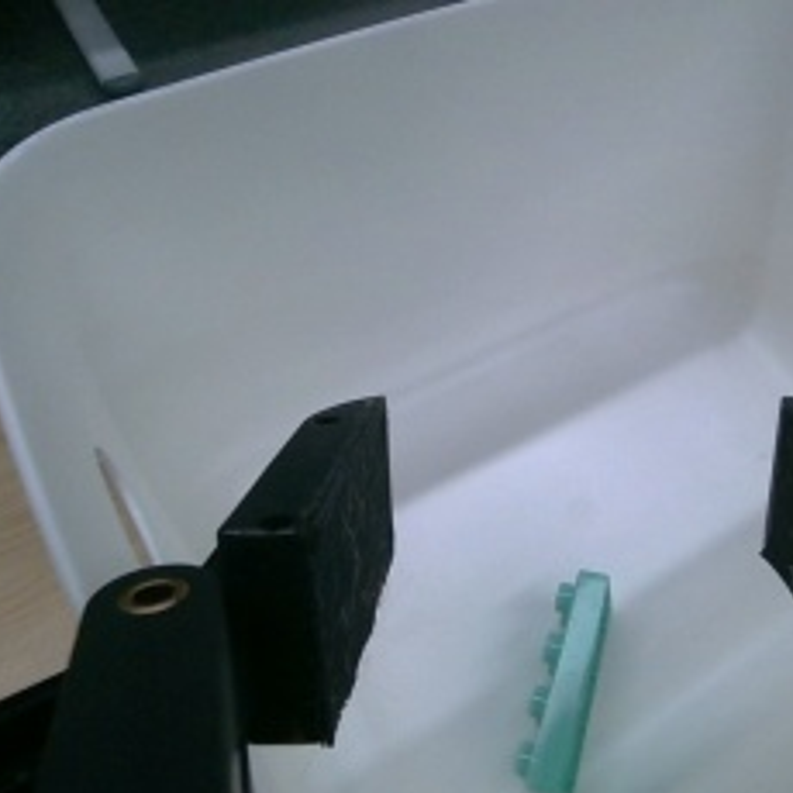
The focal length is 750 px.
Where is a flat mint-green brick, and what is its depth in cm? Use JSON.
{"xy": [570, 687], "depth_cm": 22.9}
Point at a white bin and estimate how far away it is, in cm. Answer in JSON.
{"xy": [298, 243], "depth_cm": 21.1}
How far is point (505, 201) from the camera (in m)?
0.249
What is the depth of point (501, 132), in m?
0.226
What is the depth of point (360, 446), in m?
0.091
